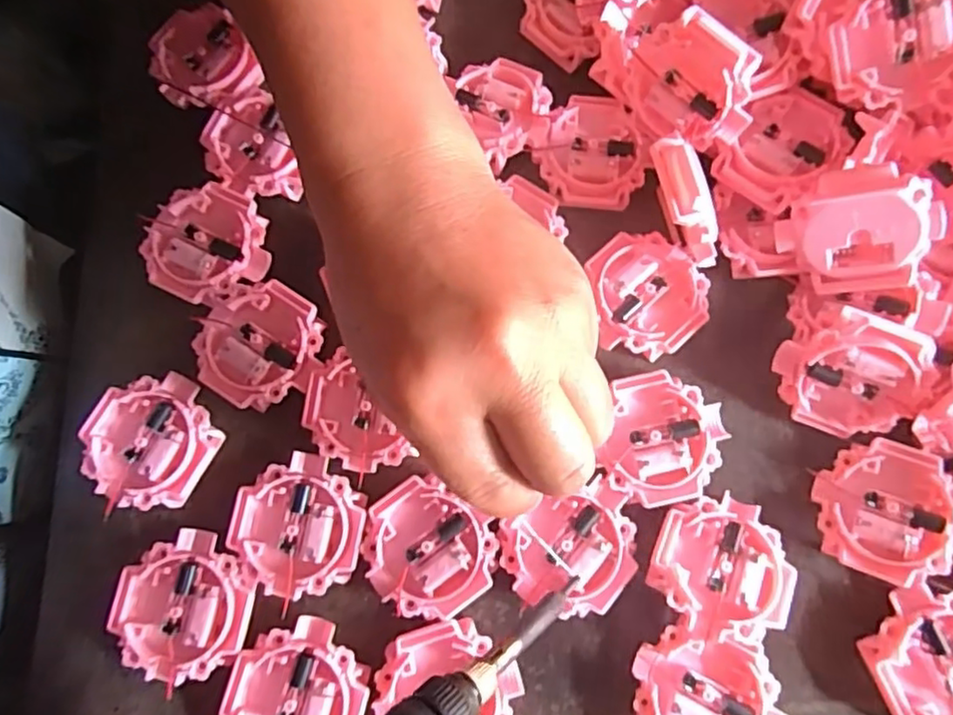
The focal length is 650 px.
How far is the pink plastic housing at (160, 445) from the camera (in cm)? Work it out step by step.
Edges: (78, 436), (225, 436)
Real size ≈ 6.1 cm
Size in the image = 225 - 78 = 147 px
Depth = focal length · real size / size in the image = 650 · 6.1 / 147 = 27.0 cm
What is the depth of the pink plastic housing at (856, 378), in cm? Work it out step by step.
Edges: (772, 370), (938, 370)
Real size ≈ 6.6 cm
Size in the image = 938 - 772 = 166 px
Depth = focal length · real size / size in the image = 650 · 6.6 / 166 = 25.8 cm
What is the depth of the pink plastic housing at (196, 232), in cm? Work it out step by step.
Edges: (139, 251), (269, 252)
Real size ≈ 5.7 cm
Size in the image = √((269 - 139)² + (252 - 251)²) = 130 px
Depth = focal length · real size / size in the image = 650 · 5.7 / 130 = 28.5 cm
